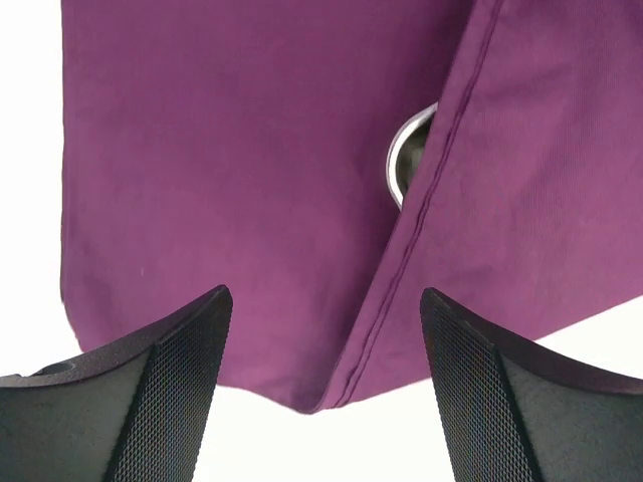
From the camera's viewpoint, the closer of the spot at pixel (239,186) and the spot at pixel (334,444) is the spot at pixel (239,186).
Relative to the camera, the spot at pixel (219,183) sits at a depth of 10.4 inches.
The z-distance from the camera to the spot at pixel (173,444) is 3.8 inches.
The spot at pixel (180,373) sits 3.9 inches from the camera.
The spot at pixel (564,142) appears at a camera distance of 9.5 inches.
